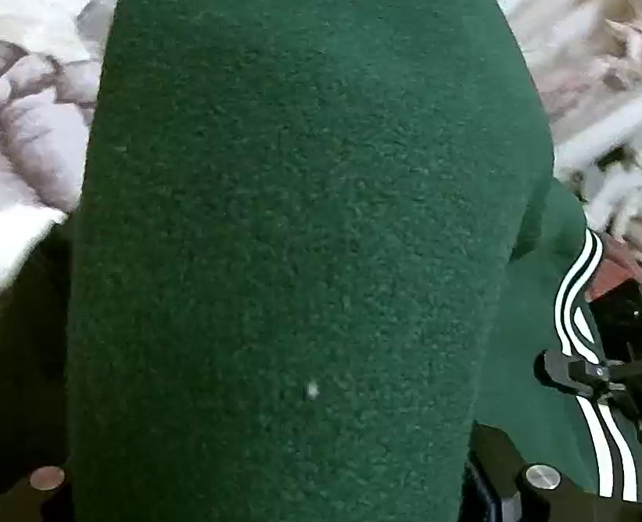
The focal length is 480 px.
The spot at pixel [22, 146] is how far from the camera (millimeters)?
It's roughly 399 mm from the lens.
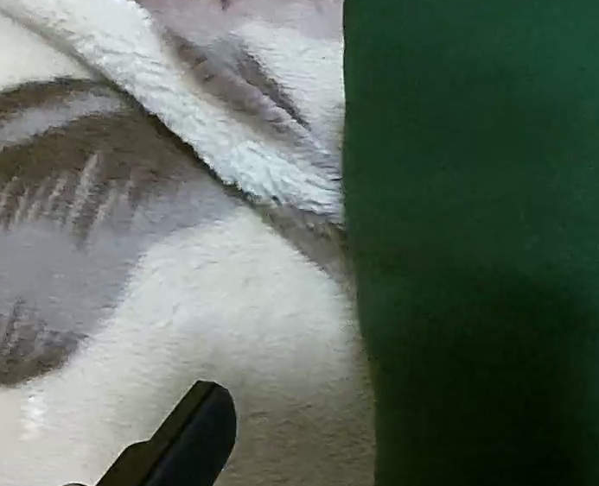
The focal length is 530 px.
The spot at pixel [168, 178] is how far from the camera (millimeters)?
It's roughly 200 mm from the lens.
